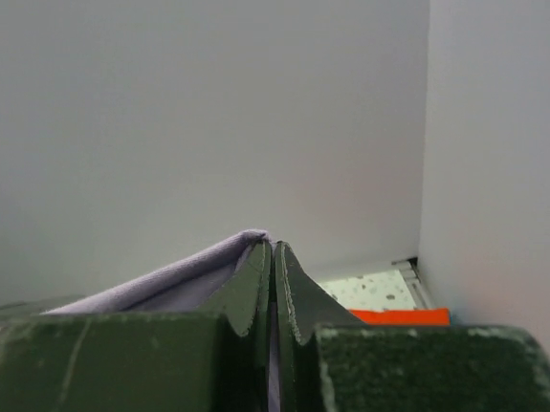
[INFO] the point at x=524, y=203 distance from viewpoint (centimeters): 46
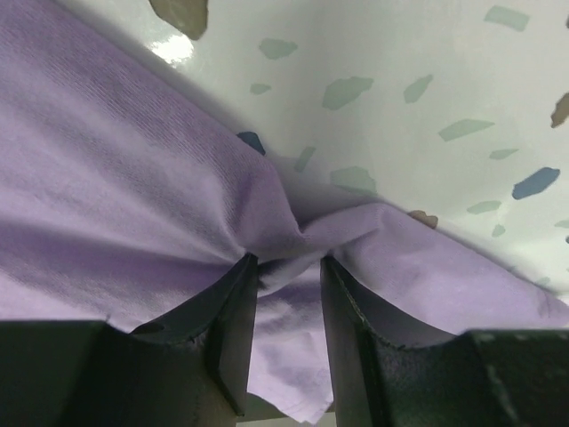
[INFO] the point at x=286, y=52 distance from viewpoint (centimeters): 8
